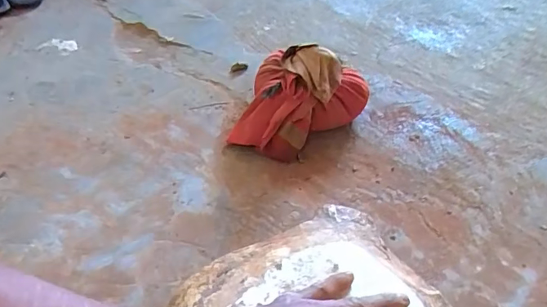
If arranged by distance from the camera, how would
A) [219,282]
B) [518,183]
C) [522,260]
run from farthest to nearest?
[518,183]
[522,260]
[219,282]

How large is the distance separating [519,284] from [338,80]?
33.1 centimetres

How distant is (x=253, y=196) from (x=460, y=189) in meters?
0.281

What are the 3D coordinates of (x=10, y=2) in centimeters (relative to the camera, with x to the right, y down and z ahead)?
(-57.3, -32.8, 98.5)

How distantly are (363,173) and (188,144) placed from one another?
26.7 centimetres

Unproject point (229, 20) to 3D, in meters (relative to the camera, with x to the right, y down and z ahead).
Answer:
(-0.091, -0.277, 0.943)

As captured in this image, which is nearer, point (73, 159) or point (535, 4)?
point (73, 159)

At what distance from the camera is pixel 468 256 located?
0.542 m

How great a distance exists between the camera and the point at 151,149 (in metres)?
0.684

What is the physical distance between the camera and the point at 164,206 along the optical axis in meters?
0.601

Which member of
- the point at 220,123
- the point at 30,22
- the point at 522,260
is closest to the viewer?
the point at 522,260

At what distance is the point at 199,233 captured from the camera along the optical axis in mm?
570

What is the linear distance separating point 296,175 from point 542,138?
0.376 meters

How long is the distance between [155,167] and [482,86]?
0.556 meters

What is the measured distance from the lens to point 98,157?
26.24 inches

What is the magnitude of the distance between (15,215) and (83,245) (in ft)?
0.361

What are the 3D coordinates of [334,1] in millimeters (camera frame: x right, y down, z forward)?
(131, -329, 977)

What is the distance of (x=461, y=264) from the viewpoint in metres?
0.534

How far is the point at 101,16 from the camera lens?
38.88 inches

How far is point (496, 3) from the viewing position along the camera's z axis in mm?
972

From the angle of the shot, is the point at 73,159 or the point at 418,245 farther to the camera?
the point at 73,159

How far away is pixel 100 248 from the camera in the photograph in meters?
0.556
